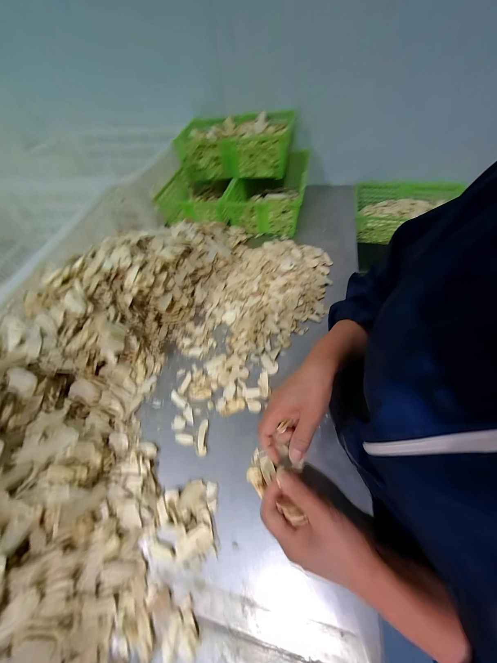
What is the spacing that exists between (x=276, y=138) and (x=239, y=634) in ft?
3.231

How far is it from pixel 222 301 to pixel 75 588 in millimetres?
496

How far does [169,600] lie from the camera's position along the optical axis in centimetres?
29.5

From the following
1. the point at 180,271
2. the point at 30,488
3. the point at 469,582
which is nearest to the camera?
the point at 469,582

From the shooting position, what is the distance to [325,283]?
1.857 feet

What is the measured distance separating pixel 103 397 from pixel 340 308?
44.5 centimetres

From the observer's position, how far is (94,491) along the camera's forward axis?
32.5 centimetres

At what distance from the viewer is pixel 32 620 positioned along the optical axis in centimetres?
25.5

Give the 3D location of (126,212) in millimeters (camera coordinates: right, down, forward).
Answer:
(-377, -368, 719)

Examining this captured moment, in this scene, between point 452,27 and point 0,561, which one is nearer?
point 0,561

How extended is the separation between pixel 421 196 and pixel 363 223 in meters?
0.247

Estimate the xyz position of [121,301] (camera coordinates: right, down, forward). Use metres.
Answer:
(-0.245, -0.059, 0.448)

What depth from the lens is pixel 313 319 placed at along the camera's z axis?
512 mm

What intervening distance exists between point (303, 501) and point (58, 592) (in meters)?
0.301

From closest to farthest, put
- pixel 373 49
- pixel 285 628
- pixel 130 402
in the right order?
pixel 285 628, pixel 130 402, pixel 373 49

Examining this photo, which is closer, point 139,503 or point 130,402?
point 139,503

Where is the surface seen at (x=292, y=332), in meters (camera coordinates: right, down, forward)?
(0.095, 0.001, 0.495)

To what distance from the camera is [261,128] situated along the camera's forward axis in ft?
2.401

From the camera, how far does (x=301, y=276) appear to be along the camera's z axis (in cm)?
56.3

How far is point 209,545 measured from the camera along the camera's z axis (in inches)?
12.62

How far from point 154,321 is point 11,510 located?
34.7cm

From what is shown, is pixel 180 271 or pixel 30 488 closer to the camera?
pixel 30 488

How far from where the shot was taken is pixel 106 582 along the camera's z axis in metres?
0.298
